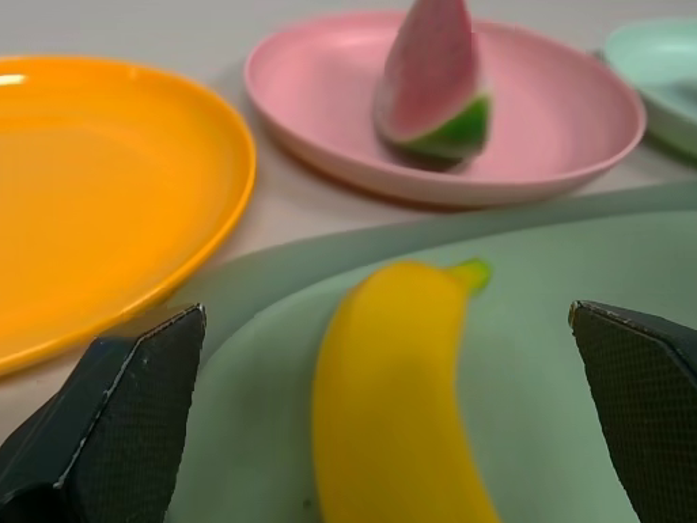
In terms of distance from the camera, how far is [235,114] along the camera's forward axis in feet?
0.77

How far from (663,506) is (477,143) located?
6.92 inches

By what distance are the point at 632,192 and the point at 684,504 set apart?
0.22 metres

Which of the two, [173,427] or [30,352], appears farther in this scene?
[30,352]

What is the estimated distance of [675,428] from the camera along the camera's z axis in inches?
2.80

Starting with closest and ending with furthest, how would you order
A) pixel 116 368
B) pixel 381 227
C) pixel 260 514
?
pixel 116 368, pixel 260 514, pixel 381 227

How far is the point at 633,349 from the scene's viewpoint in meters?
0.08

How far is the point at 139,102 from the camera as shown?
264 mm

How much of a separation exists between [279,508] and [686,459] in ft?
0.28

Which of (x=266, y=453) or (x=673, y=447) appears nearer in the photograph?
(x=673, y=447)

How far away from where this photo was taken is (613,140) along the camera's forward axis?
0.26 m

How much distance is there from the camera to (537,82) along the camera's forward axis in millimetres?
318

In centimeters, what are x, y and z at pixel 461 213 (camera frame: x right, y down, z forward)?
(4.7, -2.0, 22.4)

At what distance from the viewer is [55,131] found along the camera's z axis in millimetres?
252

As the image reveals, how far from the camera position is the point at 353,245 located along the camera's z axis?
210 millimetres

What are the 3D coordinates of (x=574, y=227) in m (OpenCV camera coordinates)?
(0.093, -0.014, 0.223)

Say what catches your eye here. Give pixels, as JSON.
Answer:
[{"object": "yellow-orange plate", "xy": [29, 203]}, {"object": "pale-green tray", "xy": [614, 273]}, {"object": "curved yellow toy banana", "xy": [413, 421]}]

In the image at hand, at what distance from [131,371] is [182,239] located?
0.439ft
